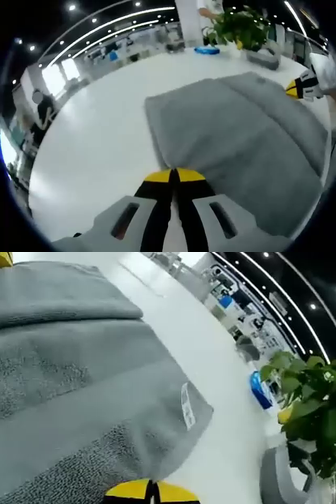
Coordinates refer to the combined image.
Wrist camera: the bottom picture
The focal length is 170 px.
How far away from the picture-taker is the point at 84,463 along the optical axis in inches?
3.45

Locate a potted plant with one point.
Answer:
(317,406)

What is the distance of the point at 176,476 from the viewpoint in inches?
5.14

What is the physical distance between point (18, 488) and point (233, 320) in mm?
3336

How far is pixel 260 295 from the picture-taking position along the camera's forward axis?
461.6 cm

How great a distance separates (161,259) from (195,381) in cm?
298.3

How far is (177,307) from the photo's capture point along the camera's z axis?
482 millimetres

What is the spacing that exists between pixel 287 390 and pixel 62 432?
41.1 centimetres

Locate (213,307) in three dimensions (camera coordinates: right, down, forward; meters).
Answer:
(0.840, -1.270, 2.815)

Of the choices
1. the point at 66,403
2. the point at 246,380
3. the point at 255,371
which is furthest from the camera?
the point at 255,371

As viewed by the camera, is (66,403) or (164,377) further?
(164,377)

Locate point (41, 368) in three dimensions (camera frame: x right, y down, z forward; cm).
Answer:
(-9.2, -1.0, 10.2)

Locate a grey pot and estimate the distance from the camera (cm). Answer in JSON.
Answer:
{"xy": [282, 480], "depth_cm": 19.5}

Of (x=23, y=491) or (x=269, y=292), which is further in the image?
(x=269, y=292)

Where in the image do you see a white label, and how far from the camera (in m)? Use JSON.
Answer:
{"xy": [189, 411], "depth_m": 0.191}

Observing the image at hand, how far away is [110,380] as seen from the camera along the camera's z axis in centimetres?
14.5

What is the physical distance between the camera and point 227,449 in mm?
210

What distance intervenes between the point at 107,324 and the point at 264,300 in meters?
6.124

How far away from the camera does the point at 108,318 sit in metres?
0.199

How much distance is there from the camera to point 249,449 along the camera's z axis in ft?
0.862
